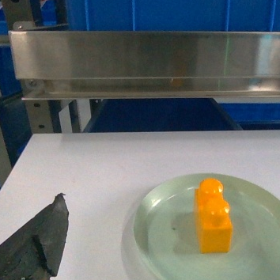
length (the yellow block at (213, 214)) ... 8 centimeters
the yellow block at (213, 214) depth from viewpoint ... 31 centimeters
